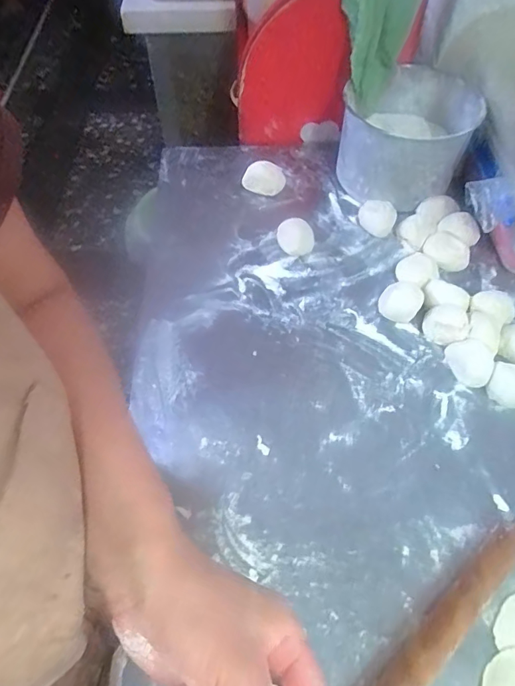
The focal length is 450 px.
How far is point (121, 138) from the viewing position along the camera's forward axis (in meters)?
2.283

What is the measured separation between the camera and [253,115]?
0.921m

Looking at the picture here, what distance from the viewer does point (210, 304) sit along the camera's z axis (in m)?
0.662

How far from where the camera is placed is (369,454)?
54.3cm

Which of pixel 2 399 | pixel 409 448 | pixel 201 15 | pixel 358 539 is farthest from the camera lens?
pixel 201 15

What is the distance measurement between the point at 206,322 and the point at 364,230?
0.305 m

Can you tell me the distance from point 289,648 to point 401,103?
0.827 m

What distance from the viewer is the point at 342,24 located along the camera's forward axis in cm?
67.4

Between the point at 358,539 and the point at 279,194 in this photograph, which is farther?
the point at 279,194

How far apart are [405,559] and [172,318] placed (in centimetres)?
42.2

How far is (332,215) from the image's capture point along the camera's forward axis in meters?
0.757

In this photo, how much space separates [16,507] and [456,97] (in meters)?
0.815

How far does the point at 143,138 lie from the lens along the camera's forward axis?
223.9 centimetres

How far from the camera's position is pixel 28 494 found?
0.590ft

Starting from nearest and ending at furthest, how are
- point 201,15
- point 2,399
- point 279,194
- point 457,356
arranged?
point 2,399 → point 457,356 → point 279,194 → point 201,15

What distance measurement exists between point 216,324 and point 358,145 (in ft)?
1.175

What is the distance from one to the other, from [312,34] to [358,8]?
0.080 metres

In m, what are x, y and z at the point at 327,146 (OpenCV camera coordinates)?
(0.131, -0.366, 0.840)

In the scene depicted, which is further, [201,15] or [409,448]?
[201,15]

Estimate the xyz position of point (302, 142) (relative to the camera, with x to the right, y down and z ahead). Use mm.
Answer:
(87, -386, 865)

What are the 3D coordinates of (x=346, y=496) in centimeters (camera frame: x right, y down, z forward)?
(10.2, 17.6, 51.6)

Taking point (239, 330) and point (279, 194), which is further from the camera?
point (279, 194)

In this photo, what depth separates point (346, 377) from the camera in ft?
1.951
